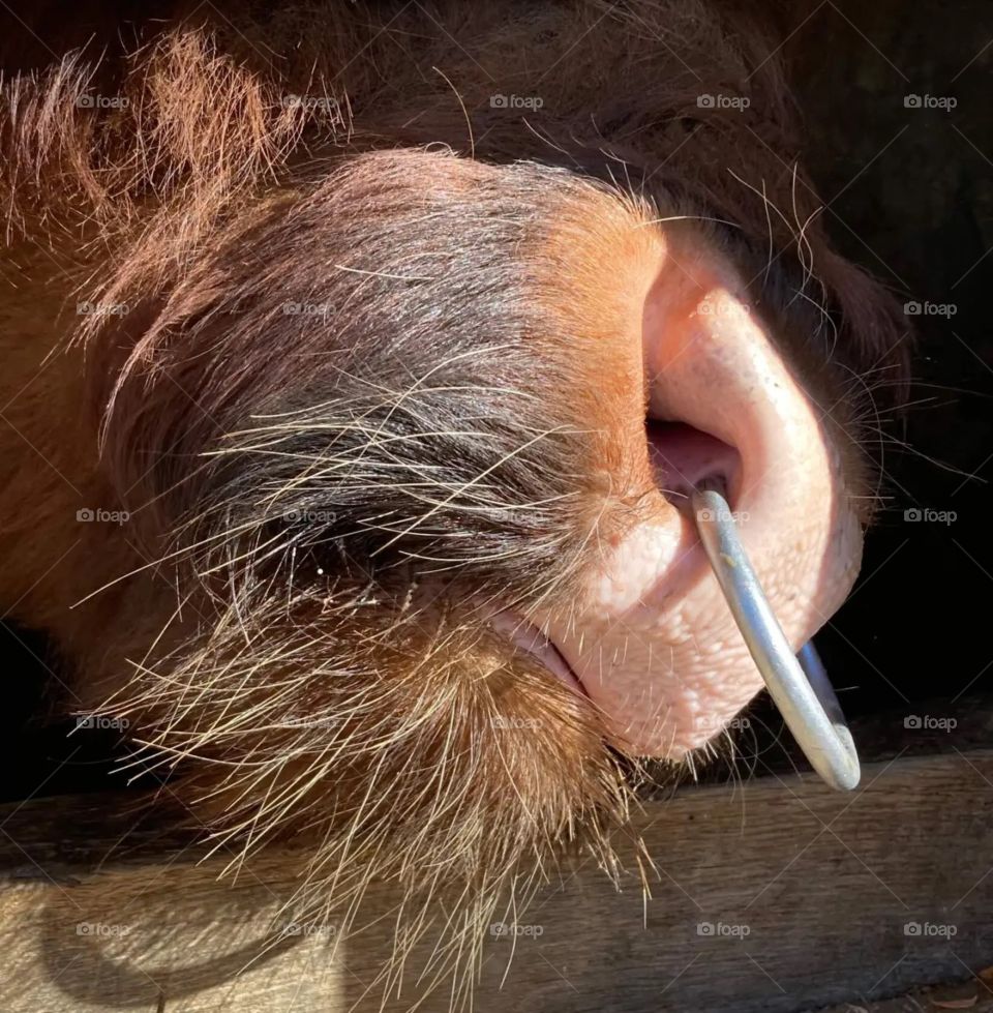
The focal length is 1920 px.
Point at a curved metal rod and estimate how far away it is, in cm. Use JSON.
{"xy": [775, 650], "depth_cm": 34.2}
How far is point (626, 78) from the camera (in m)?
0.400
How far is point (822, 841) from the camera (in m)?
0.436
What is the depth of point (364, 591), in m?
0.344
